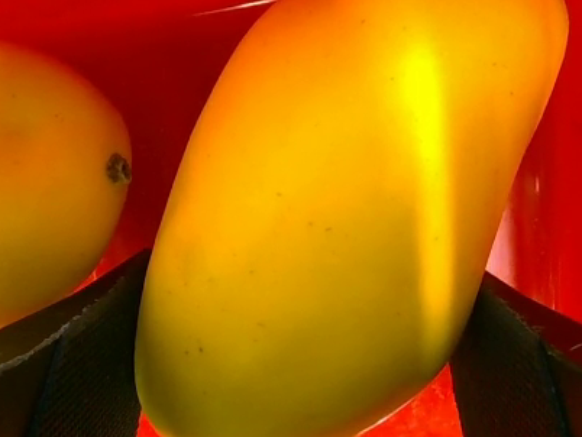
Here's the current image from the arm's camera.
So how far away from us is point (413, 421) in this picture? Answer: 17.5 centimeters.
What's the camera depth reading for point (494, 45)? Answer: 9.3 centimeters.
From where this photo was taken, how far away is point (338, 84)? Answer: 9.1 centimeters.
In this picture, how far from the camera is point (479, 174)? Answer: 9.7 centimeters.
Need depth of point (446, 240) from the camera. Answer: 9.6 centimeters.
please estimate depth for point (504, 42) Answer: 9.4 centimeters.
